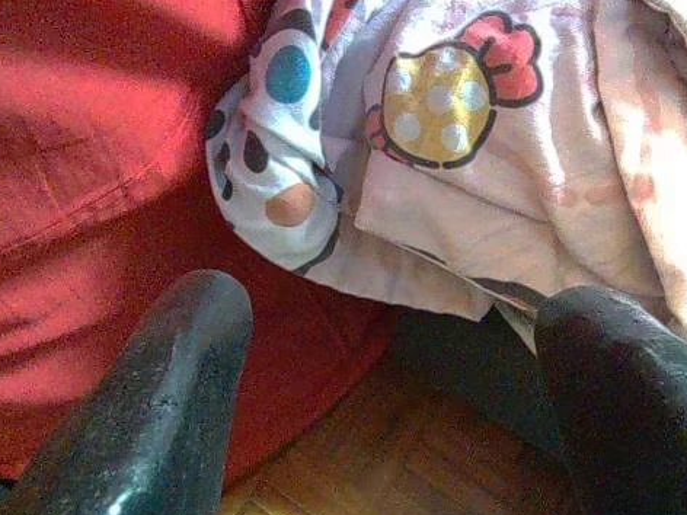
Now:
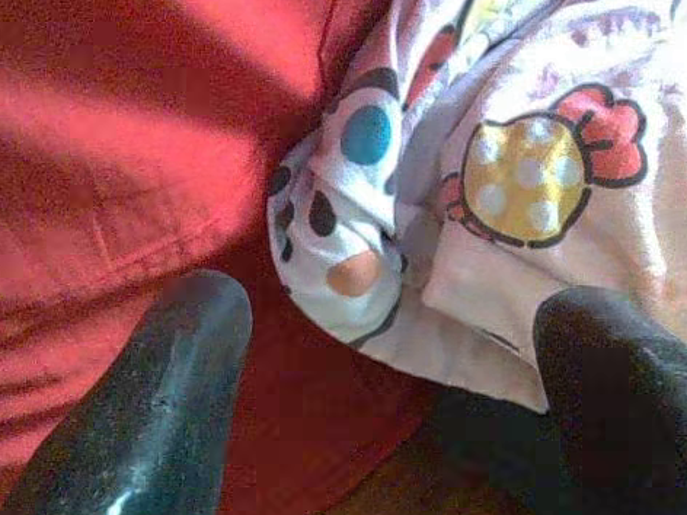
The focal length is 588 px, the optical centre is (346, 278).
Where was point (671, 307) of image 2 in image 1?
[571, 212]
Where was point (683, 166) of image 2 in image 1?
[575, 83]
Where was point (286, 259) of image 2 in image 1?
[226, 197]
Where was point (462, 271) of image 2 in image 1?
[387, 195]
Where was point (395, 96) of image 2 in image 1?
[311, 36]
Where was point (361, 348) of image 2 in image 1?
[307, 274]
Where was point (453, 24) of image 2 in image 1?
out of view
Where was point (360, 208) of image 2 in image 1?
[289, 144]
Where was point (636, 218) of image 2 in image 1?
[536, 134]
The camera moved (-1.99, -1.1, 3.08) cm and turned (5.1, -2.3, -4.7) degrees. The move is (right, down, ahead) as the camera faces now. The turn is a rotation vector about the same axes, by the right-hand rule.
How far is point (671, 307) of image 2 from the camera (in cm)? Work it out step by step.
In image 1: (571, 212)
Lens distortion: small
With the camera's turn undone = (571, 212) rotated by (-5.1, 2.3, 4.7) degrees = (600, 284)
Disparity in x = 600 − 671 = -71 px
Pixels from centre = 600 − 346 = 254 px
Depth = (focal length × move right − pixels from centre × move ahead) ÷ disparity = (588 × (-1.99) − 254 × 3.08) ÷ (-71) = (-1170.12 − 782.32) ÷ (-71) = -1952.44 ÷ (-71) = 27.5 cm
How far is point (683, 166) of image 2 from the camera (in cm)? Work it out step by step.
In image 1: (575, 83)
Lens distortion: small
With the camera's turn undone = (575, 83) rotated by (-5.1, 2.3, 4.7) degrees = (610, 157)
Disparity in x = 610 − 683 = -73 px
Pixels from centre = 610 − 346 = 264 px
Depth = (focal length × move right − pixels from centre × move ahead) ÷ disparity = (588 × (-1.99) − 264 × 3.08) ÷ (-73) = (-1170.12 − 813.12) ÷ (-73) = -1983.24 ÷ (-73) = 27.2 cm
